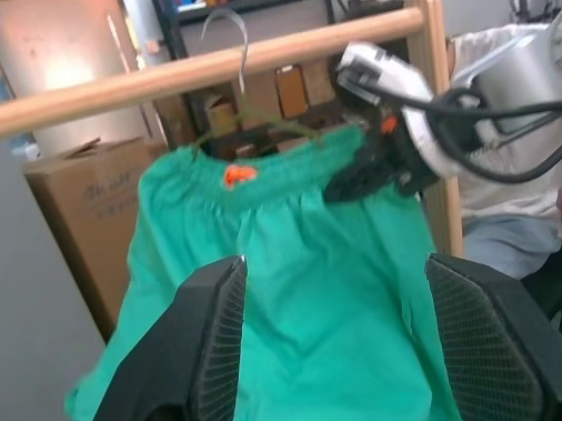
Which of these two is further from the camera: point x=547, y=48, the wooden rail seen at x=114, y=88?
The wooden rail seen at x=114, y=88.
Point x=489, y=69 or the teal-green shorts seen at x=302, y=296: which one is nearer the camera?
Point x=489, y=69.
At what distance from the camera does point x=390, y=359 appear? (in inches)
Approx. 13.1 inches.
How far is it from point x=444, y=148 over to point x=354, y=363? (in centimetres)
Approx. 18.1 centimetres.
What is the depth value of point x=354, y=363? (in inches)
Approx. 13.5 inches.
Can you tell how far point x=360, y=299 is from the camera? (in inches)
Approx. 13.9 inches.
